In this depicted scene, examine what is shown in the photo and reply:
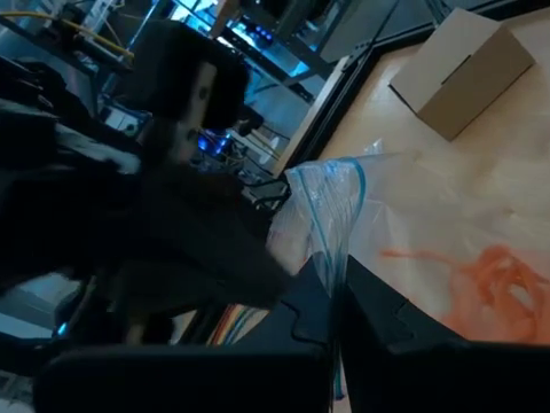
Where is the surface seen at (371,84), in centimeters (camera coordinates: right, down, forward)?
(16.1, -20.2, 60.9)

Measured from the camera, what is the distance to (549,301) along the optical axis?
0.729ft

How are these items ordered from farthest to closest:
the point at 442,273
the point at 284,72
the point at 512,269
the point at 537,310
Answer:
the point at 284,72 > the point at 442,273 > the point at 512,269 > the point at 537,310

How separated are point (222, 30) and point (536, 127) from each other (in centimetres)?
228.1

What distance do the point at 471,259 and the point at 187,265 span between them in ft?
0.736

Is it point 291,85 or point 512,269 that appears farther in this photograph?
point 291,85

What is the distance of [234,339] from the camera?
0.563 m

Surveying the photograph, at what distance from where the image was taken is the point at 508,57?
32.8cm

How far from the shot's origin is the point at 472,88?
0.343 metres

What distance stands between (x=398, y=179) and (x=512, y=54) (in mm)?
160

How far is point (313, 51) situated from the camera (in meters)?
2.148

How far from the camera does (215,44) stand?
0.595 feet

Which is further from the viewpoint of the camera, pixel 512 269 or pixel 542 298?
pixel 512 269

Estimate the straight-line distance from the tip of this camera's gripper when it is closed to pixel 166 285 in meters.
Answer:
0.101

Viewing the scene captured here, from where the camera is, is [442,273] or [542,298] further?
[442,273]

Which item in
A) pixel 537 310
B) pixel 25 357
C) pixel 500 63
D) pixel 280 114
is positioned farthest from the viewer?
pixel 280 114

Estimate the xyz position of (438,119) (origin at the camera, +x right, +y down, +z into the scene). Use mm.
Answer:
(162, -86, 360)

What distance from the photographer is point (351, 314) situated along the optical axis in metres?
0.077

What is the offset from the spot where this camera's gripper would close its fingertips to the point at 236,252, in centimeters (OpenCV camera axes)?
(-3.3, 0.2, 6.1)

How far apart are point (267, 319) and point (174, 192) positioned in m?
0.118

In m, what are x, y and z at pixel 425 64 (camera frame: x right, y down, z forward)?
(0.161, -0.151, 0.388)

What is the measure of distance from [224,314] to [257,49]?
226.0 cm

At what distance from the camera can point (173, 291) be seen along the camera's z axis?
18.3 cm

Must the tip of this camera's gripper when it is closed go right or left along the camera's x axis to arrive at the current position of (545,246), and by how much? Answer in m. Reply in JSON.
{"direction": "right", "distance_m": 0.168}

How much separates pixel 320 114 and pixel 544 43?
0.397 metres

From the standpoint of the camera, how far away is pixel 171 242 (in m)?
0.171

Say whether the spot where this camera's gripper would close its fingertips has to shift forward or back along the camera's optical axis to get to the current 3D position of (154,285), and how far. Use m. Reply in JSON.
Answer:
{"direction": "forward", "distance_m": 0.072}
